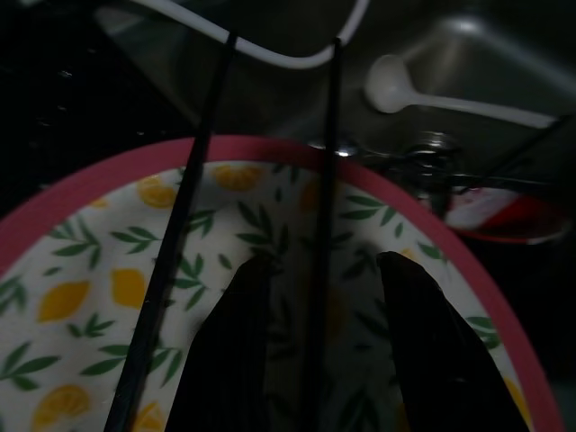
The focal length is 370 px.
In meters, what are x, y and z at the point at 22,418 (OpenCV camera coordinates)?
(-0.088, 0.066, 0.116)

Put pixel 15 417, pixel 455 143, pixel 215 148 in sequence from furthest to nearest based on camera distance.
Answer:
pixel 455 143
pixel 215 148
pixel 15 417

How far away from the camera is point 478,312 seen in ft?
0.407

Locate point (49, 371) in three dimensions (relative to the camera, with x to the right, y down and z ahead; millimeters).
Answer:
(-84, 54, 122)

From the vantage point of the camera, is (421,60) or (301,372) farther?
(421,60)

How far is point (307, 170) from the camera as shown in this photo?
0.152m

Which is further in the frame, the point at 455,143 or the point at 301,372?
the point at 455,143

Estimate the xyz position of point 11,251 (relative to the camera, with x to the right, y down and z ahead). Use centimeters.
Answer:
(-10.7, 1.4, 13.5)

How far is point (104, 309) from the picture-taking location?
0.133m

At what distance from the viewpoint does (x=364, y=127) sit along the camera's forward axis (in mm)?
471

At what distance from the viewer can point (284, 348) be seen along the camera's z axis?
0.125 m

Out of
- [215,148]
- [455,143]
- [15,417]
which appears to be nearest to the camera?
[15,417]

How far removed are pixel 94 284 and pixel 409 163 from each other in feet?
1.277

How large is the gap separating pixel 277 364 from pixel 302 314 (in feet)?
0.064

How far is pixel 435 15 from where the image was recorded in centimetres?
51.0

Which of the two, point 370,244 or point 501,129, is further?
point 501,129

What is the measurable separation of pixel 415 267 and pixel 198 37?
26.2cm

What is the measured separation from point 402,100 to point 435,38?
0.414 feet

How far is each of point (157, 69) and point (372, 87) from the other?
29.6 centimetres

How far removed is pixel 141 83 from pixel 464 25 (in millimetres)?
497

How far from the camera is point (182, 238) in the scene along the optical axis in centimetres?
14.5

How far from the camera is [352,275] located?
0.137 meters

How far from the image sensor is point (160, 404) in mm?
117
